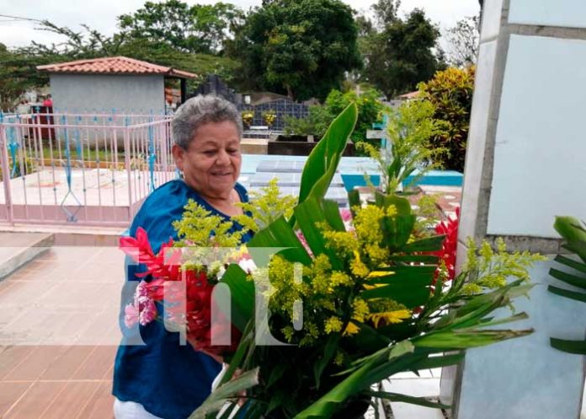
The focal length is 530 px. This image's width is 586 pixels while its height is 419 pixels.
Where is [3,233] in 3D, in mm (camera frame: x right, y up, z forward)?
(-3013, -246, 5488)

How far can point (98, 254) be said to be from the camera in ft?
17.5

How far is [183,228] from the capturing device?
70 cm

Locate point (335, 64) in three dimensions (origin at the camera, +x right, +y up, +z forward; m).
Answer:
(2.13, 7.25, 26.38)

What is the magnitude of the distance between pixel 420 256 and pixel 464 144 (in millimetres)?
5258

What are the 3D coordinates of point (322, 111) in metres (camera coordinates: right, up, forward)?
(0.74, 2.50, 13.51)

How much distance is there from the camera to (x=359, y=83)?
36.3 m

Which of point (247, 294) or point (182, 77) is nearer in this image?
point (247, 294)

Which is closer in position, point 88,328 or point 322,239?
point 322,239

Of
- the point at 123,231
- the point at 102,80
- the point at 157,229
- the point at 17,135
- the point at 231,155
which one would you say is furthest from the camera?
the point at 102,80

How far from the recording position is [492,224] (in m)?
1.23

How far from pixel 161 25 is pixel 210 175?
36775mm

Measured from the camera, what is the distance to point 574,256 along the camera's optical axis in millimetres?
1207

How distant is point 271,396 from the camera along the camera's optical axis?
0.75m

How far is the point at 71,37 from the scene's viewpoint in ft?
74.9

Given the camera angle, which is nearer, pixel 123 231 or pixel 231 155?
pixel 231 155

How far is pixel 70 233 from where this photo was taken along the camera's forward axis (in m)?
5.58

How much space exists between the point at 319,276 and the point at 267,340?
0.12 metres

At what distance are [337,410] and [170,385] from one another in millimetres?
807

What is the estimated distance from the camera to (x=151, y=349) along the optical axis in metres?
1.41

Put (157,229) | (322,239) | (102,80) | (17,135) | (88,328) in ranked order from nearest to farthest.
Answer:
1. (322,239)
2. (157,229)
3. (88,328)
4. (17,135)
5. (102,80)

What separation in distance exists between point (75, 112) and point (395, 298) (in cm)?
1667

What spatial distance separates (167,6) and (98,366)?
35.0m
